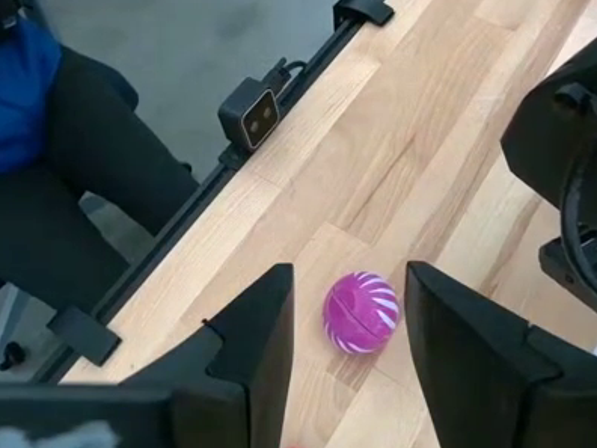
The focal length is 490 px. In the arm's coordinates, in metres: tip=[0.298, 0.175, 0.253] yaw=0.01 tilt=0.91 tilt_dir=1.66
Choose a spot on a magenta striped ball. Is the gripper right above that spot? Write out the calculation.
Magenta striped ball: at (361, 311)
Going straight down, the gripper lands at: (353, 424)
Gap right in the image ≈ 0.009 m
Gap up in the image ≈ 0.063 m
Image right, in the arm's axes = (cos(yaw), sin(yaw)) = (cos(0.01), sin(0.01)) = (1.000, 0.010)
Image up, in the arm's axes = (-sin(yaw), cos(yaw)) = (-0.010, 1.000)
Move = gap right · image right + gap up · image up = 0.009 · (1.000, 0.010) + 0.063 · (-0.010, 1.000) = (0.008, 0.063) m
Goal = tip + move = (0.298, 0.175) + (0.008, 0.063) = (0.306, 0.238) m
Distance to move = √(0.008² + 0.063²) = 0.064 m
Lined up (within 0.02 m)? 0.064 ≥ 0.02, so no
